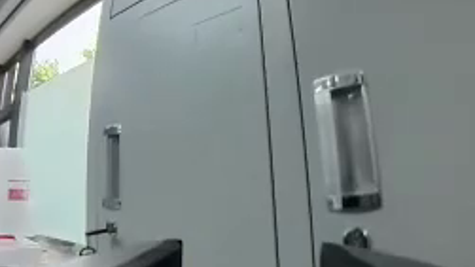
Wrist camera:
depth reading for the rectangular chrome handle (inches) = 9
